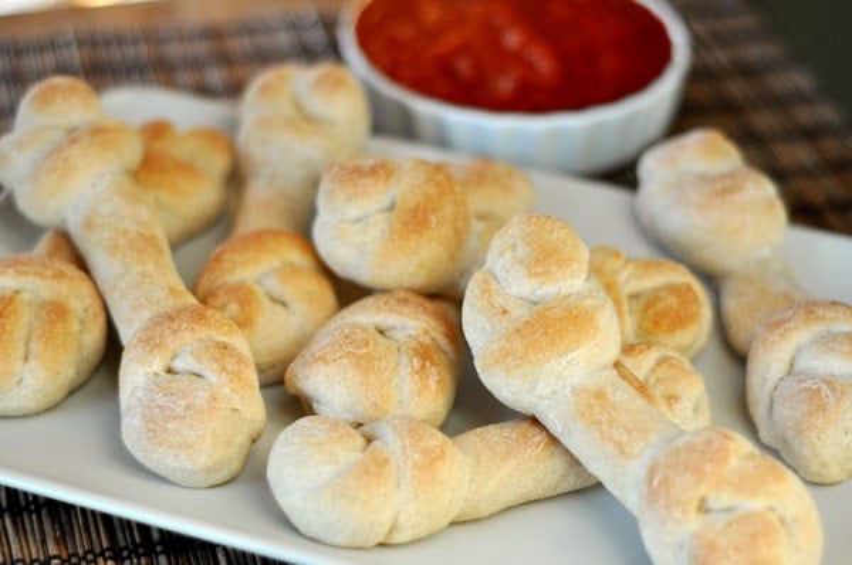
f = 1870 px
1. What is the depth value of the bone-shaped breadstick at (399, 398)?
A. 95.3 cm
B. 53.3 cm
B
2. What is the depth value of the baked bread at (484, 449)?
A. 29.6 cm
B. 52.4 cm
B
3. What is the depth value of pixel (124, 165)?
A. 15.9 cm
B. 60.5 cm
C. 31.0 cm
B
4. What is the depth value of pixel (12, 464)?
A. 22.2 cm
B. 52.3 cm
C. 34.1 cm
B
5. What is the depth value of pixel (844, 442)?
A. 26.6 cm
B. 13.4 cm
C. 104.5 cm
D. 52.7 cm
D
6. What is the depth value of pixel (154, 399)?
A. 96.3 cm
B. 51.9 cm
B
